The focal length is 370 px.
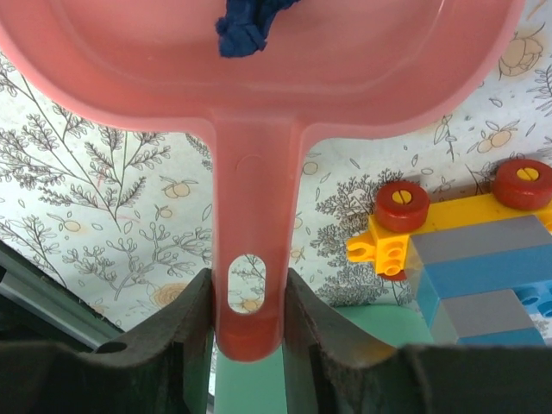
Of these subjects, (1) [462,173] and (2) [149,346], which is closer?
(2) [149,346]

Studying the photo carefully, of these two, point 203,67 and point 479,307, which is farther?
point 479,307

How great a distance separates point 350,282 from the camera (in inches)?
10.93

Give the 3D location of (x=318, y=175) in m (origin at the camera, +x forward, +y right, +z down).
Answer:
(0.201, 0.022, -0.017)

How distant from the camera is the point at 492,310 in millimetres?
168

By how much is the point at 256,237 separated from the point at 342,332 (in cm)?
4.1

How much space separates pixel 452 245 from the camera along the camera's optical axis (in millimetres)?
194

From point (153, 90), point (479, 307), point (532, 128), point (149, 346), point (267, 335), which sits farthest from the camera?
point (532, 128)

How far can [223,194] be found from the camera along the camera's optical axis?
107 mm

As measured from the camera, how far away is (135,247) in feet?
0.738

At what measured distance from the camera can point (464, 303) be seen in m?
0.172

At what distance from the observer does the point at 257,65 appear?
0.111 m

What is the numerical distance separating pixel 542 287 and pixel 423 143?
0.085 m

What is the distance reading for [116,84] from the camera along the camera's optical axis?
9.8 centimetres

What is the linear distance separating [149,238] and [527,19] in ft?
0.688

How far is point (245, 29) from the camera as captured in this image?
0.342ft

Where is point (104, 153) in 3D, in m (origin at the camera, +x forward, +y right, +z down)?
(0.174, -0.082, -0.025)

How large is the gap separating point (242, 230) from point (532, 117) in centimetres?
16.4

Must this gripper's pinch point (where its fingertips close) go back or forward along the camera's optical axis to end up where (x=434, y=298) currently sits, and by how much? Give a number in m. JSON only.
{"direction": "forward", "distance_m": 0.033}

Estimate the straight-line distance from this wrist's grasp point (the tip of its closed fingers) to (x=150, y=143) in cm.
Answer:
7.4

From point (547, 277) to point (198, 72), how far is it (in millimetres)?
174

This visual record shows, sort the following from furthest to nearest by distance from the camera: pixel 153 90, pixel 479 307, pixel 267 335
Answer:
pixel 479 307 → pixel 267 335 → pixel 153 90

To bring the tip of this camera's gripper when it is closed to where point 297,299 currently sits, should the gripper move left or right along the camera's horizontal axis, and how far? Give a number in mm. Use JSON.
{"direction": "right", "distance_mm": 17}

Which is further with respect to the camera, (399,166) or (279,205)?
(399,166)

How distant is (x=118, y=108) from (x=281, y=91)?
44mm

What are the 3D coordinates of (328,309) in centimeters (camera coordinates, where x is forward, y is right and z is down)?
(10.3, 1.4, 2.8)

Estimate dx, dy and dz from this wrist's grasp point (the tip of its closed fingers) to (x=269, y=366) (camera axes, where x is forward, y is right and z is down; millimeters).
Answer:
(116, 6, 93)
